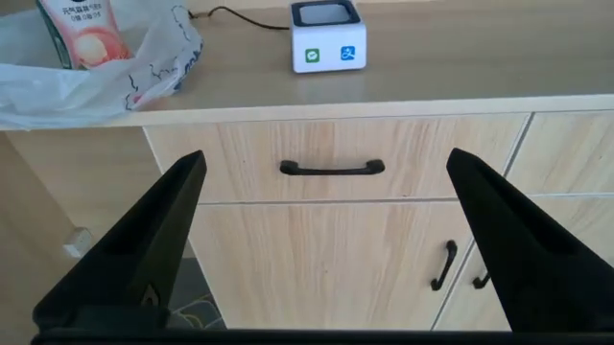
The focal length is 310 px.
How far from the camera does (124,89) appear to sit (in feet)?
1.006

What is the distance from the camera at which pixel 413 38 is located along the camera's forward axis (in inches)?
19.90

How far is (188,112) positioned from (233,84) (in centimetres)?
7.4

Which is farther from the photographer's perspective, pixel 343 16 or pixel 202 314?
pixel 202 314

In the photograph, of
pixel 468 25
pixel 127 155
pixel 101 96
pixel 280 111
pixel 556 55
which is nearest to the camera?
pixel 101 96

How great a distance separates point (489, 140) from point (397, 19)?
0.326 m

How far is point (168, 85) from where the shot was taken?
0.349 m

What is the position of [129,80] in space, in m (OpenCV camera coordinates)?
(-0.175, -0.090, 0.311)

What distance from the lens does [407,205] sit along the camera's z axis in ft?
1.515

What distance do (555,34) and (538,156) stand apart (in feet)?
0.789

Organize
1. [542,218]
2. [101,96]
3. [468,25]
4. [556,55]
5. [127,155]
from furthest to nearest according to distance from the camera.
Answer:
[127,155] > [468,25] > [556,55] > [101,96] > [542,218]

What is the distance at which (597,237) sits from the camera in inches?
21.00

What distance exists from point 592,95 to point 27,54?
666mm

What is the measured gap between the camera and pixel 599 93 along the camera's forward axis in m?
0.355

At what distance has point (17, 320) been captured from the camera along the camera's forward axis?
3.348 feet

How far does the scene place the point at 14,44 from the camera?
367 mm

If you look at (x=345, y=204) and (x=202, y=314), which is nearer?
(x=345, y=204)

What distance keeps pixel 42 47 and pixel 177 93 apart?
7.30 inches

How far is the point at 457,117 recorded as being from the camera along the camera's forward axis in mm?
364

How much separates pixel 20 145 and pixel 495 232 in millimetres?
1202

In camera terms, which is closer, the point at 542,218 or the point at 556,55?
the point at 542,218

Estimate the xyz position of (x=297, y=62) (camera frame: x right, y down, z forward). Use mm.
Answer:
(-9, -139, 401)

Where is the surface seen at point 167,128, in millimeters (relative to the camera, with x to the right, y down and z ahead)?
(-161, -50, 368)
